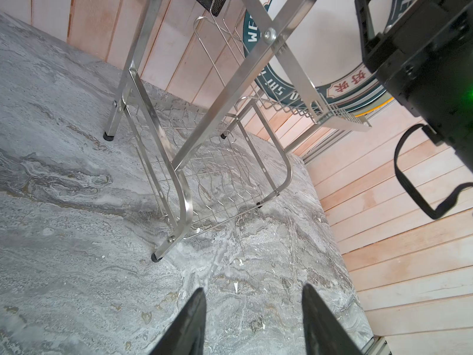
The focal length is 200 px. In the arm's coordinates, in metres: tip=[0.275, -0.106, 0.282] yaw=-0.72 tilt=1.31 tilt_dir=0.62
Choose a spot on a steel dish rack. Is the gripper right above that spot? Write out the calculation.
Steel dish rack: pixel (209, 163)
Going straight down, the gripper lands at: (116, 347)
Gap right in the image ≈ 0.064 m
Gap up in the image ≈ 0.354 m
Image right, in the arm's axes = (cos(yaw), sin(yaw)) = (cos(-0.72), sin(-0.72)) = (0.752, -0.659)
Image up, in the arm's axes = (-sin(yaw), cos(yaw)) = (0.659, 0.752)
Move = gap right * image right + gap up * image up = 0.064 * (0.752, -0.659) + 0.354 * (0.659, 0.752) = (0.281, 0.224) m
New position = tip + move = (0.275, -0.106) + (0.281, 0.224) = (0.556, 0.118) m
Distance to move = sqrt(0.281^2 + 0.224^2) = 0.359 m
Lined up (within 0.02 m)? 0.359 >= 0.02, so no
